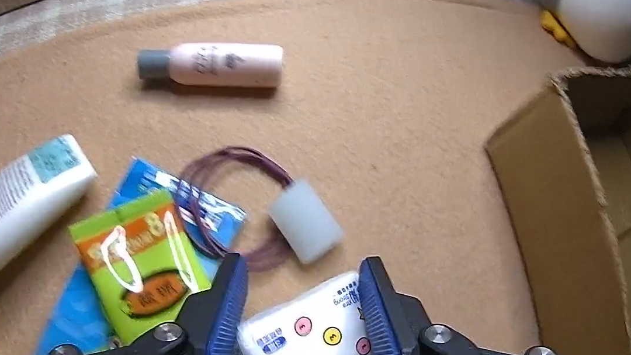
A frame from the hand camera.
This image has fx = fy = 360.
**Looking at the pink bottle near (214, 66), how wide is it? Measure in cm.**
2.2 cm

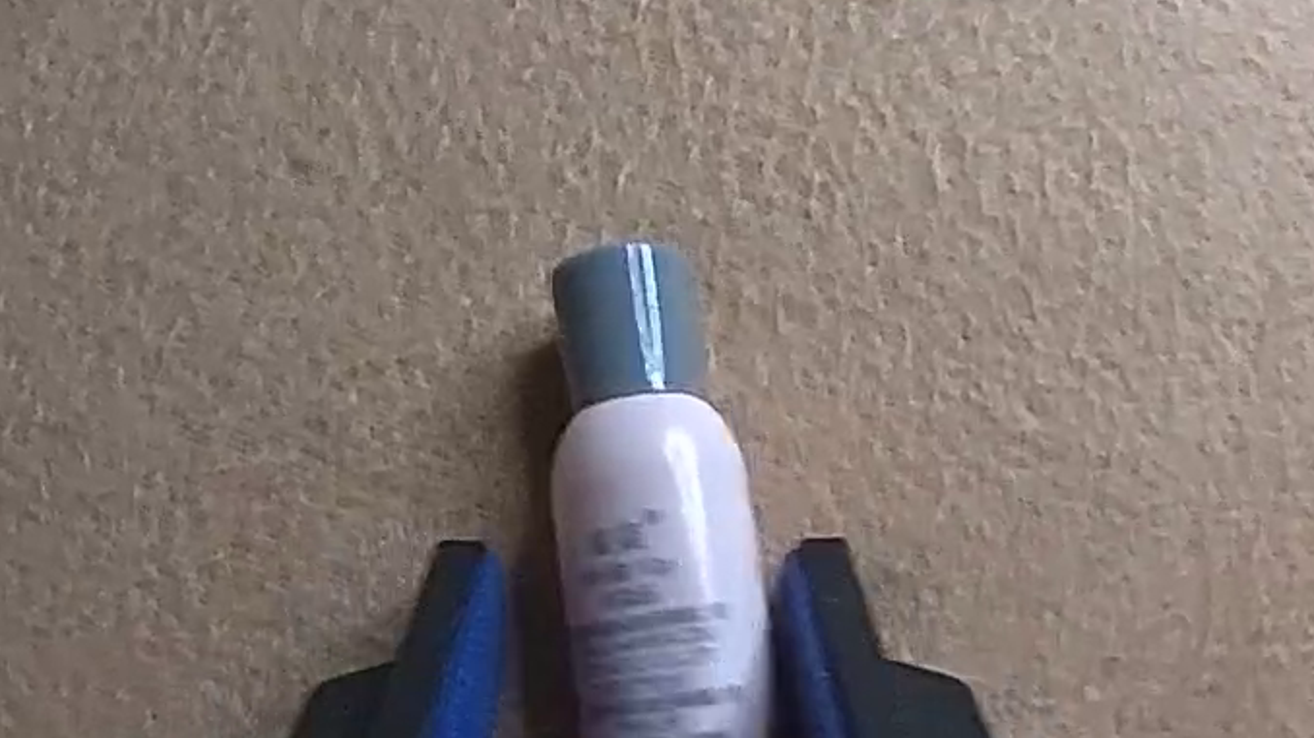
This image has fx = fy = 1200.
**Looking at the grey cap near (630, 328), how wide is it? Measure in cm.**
1.5 cm

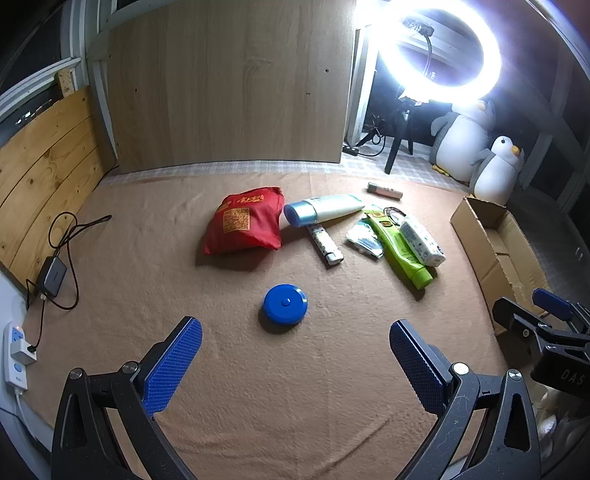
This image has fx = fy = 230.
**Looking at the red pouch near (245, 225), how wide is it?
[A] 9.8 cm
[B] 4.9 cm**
[A]

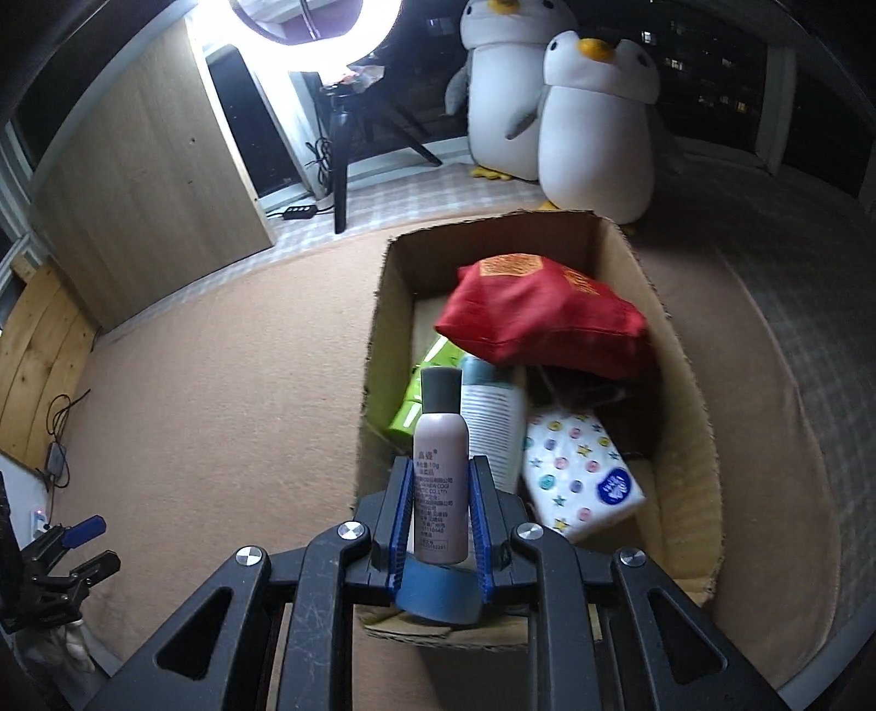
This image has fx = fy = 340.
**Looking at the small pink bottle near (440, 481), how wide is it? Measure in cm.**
1.9 cm

